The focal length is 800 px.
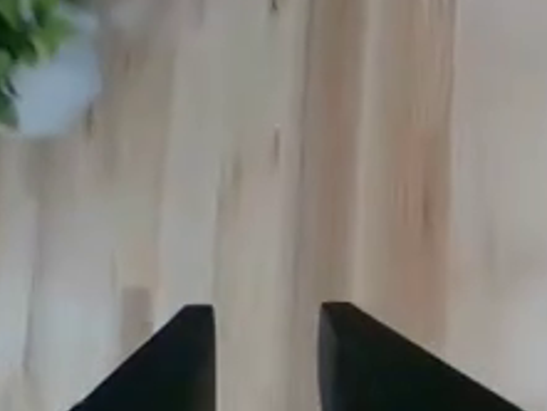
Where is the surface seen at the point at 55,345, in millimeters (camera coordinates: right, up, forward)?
(-142, -91, 512)

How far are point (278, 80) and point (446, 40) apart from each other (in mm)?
95

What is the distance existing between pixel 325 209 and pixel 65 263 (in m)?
0.22

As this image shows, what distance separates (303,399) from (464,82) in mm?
156

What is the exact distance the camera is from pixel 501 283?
0.31 meters

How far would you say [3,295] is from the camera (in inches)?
22.28

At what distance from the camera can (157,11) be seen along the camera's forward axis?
0.48 m

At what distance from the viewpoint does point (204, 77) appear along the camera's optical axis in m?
0.45

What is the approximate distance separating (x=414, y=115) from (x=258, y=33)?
4.37 inches

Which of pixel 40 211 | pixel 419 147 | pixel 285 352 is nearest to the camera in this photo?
pixel 419 147

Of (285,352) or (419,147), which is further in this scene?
(285,352)

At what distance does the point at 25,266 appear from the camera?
54.9 centimetres

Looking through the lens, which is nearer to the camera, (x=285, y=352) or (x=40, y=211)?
(x=285, y=352)

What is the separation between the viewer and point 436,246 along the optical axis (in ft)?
1.09

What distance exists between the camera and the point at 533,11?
0.32 metres

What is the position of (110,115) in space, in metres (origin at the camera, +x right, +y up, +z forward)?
(-0.104, 0.057, 0.502)

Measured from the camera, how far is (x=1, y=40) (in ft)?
1.36

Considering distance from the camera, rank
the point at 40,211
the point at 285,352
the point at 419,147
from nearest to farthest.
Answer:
the point at 419,147 < the point at 285,352 < the point at 40,211

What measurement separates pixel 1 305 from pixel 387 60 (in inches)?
13.76

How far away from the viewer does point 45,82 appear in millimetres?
461

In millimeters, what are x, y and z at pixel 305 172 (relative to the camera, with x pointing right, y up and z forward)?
(14, 16, 387)

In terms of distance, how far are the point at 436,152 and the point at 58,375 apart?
0.29 metres
